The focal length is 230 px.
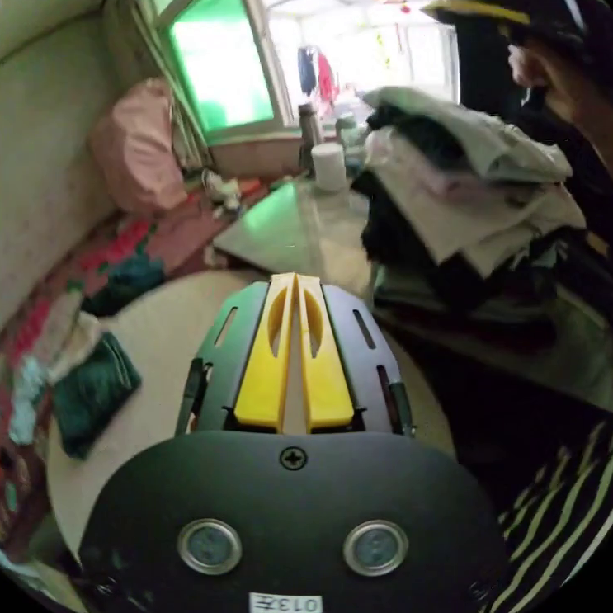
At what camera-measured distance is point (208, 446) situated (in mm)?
50

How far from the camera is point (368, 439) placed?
54 millimetres

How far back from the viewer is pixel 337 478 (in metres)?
0.046

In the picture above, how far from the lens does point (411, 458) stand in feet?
0.161

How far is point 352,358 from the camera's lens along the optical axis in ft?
0.267

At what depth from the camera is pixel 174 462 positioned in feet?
0.148

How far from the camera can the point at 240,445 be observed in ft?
0.168
